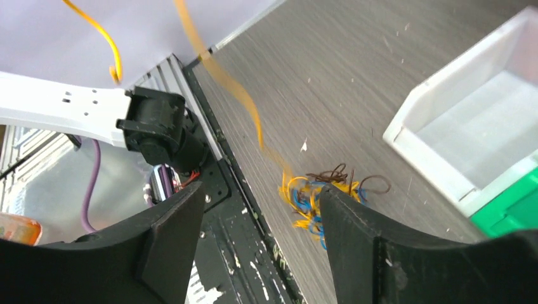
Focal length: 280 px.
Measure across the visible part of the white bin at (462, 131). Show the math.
Real size ≈ 12.5 cm
Edges: (452, 62), (531, 169)
Size in the image = sqrt((531 - 452)^2 + (169 - 62)^2) = 133 px
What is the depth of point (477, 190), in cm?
25.0
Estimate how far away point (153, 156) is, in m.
0.37
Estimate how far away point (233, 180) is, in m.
0.42
